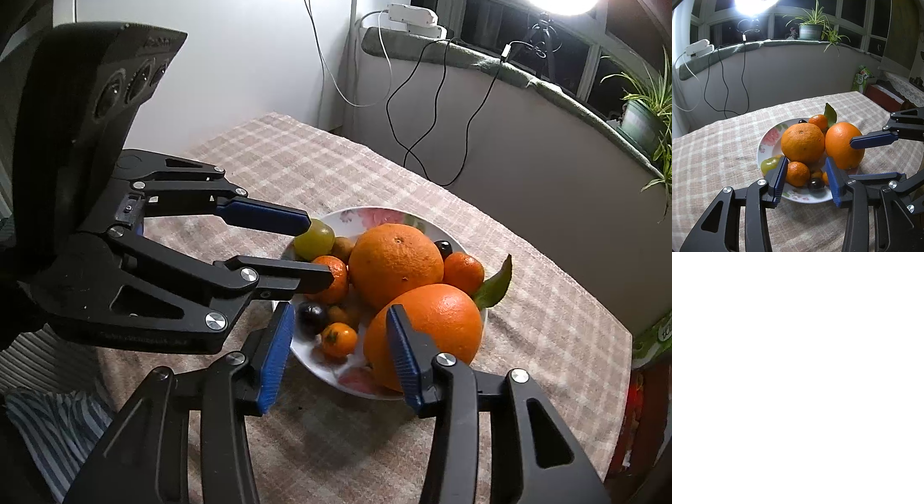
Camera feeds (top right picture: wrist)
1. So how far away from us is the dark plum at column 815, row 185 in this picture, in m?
0.145
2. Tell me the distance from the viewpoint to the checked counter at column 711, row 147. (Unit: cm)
22.4
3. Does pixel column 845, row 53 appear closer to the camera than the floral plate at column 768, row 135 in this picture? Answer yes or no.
no
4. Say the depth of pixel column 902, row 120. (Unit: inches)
4.1
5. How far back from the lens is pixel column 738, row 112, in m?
0.573
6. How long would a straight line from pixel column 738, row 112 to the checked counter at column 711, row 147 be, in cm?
38.7
